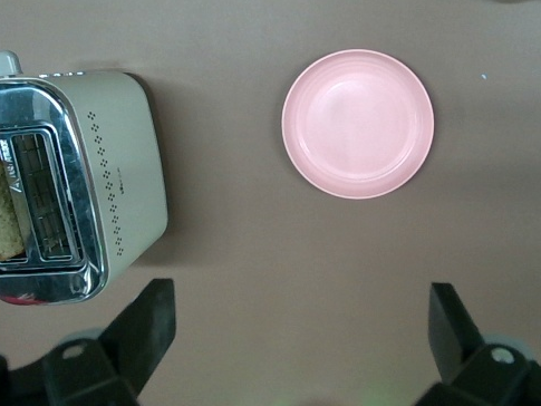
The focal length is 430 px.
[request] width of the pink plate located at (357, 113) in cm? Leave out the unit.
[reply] 20.1
